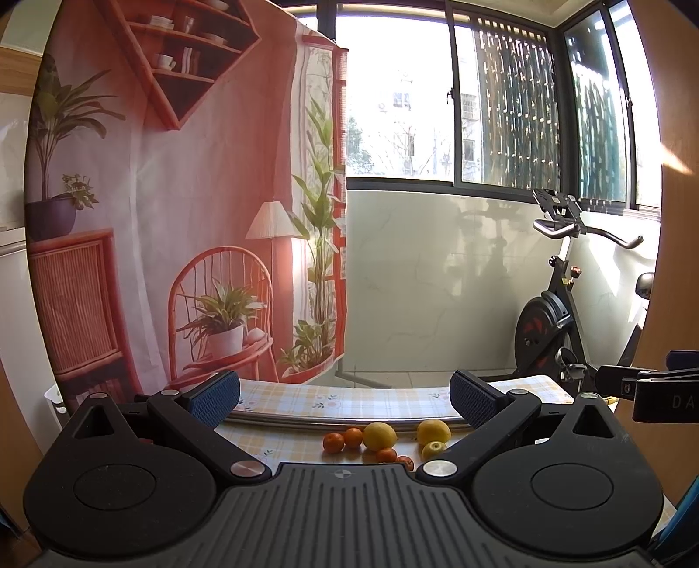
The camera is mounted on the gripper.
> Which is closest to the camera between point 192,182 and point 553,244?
Point 192,182.
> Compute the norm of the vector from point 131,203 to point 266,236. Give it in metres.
0.478 m.
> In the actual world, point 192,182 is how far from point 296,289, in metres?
0.570 m.
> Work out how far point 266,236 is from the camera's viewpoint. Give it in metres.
1.028 m.
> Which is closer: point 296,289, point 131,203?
Point 131,203.
